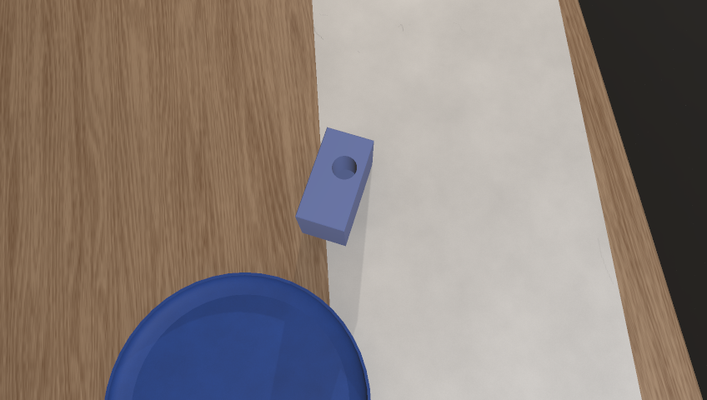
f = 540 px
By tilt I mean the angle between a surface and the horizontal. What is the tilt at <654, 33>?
90 deg

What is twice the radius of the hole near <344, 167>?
1.9 cm

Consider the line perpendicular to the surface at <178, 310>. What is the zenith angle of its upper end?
22 deg

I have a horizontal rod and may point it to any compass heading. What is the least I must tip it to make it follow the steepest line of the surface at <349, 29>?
0 deg

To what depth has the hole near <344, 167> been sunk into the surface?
3.1 cm

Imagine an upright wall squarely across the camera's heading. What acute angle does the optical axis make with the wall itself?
16 deg

